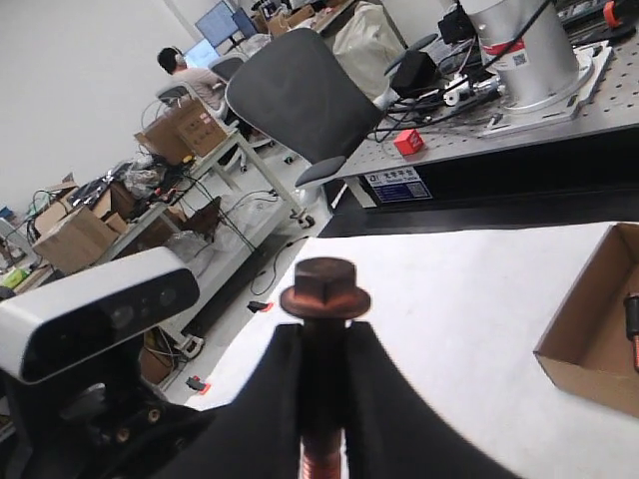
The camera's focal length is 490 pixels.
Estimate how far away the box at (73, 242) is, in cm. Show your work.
True span ≈ 28.9 cm
Edges: (54, 266), (96, 217)
Apparent span = √((96 − 54)² + (266 − 217)²) = 65 px
Distance from the camera = focal length × true span ÷ apparent span = 490 × 28.9 ÷ 65 = 217.9 cm
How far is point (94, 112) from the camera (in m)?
3.62
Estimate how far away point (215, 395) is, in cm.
69.9
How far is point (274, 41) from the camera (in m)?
1.62
